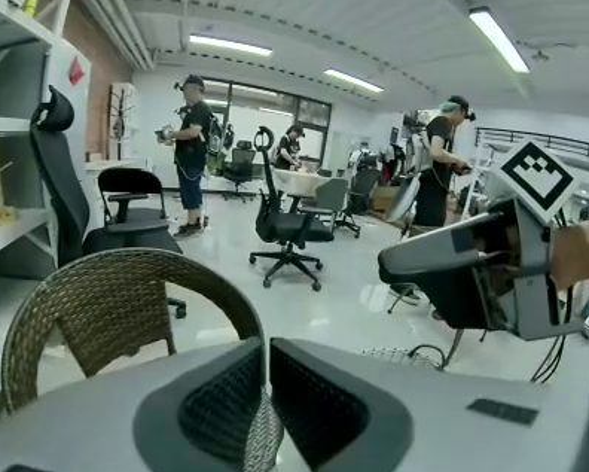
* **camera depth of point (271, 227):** 1.58 m
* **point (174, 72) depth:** 3.37 m
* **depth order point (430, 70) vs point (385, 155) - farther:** point (385, 155)
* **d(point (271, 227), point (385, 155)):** 5.31 m
